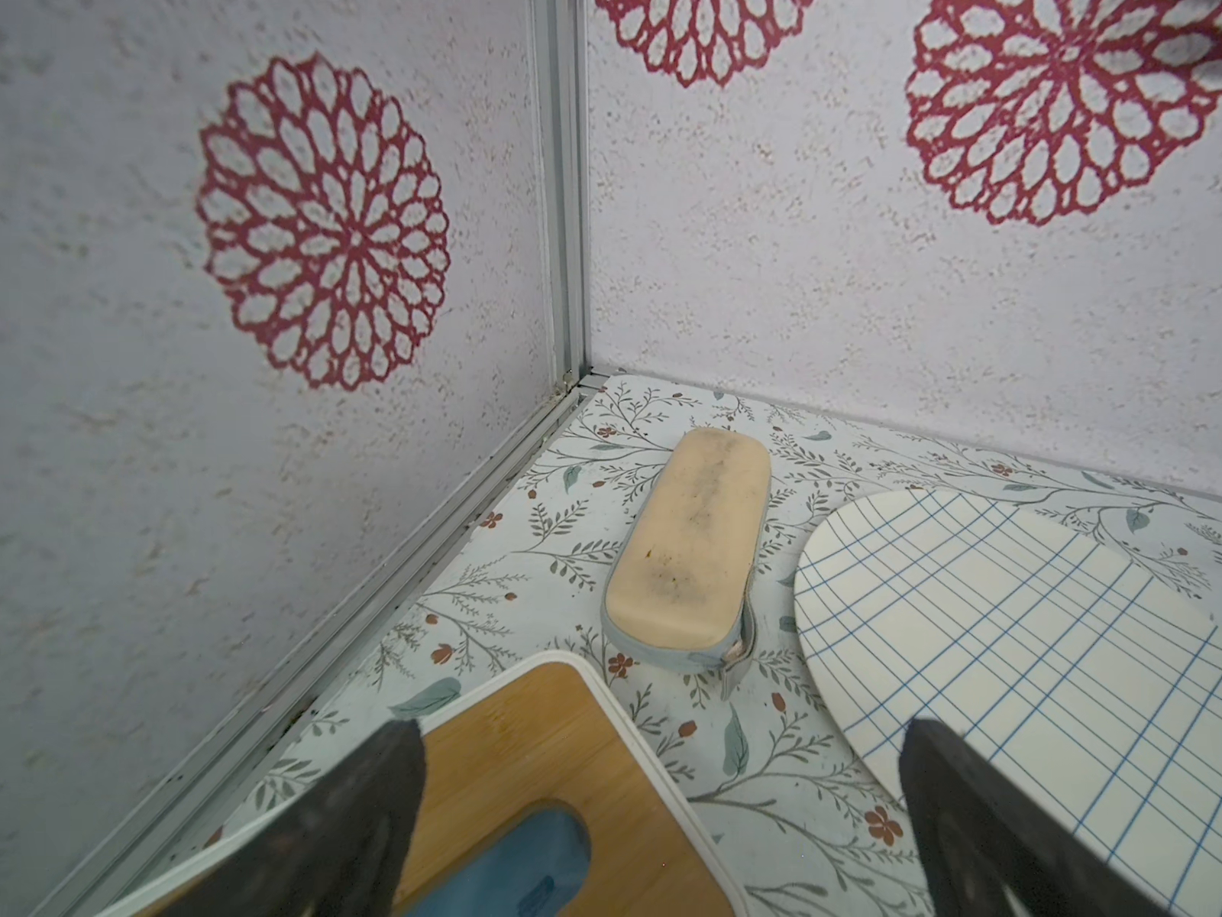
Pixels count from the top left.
Tell me which of the oblong tan pouch and the top plate is more distant from the lens.

The top plate.

Give me the width of the oblong tan pouch, please. No need to be exact.

7 cm.

Now find how far the top plate at (973, 619) is from the oblong tan pouch at (677, 613). No need to be exact.

19 cm.

